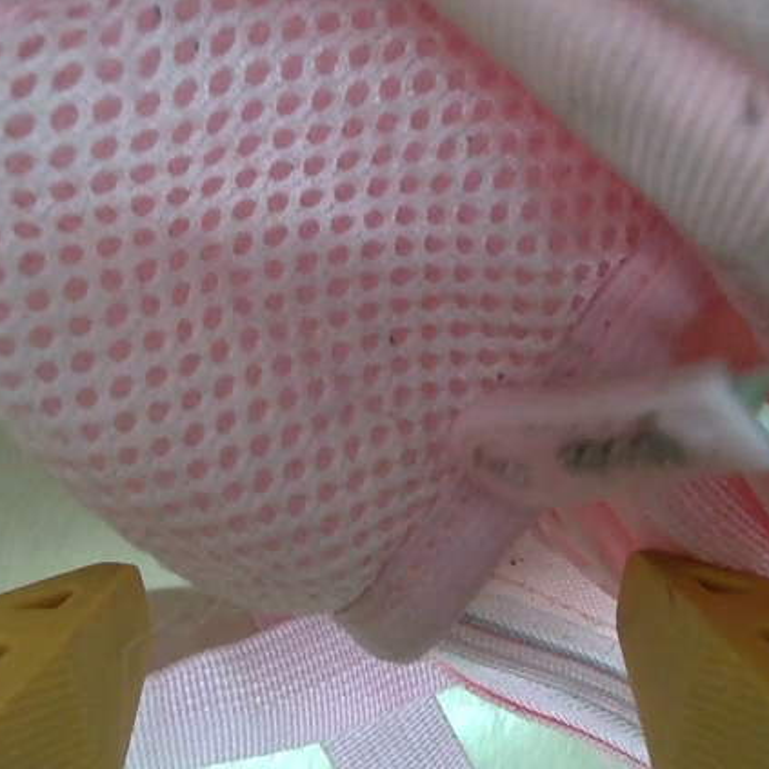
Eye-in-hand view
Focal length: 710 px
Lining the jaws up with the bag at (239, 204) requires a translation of 15 mm to the left and 50 mm up.
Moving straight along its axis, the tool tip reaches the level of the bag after 6 mm.
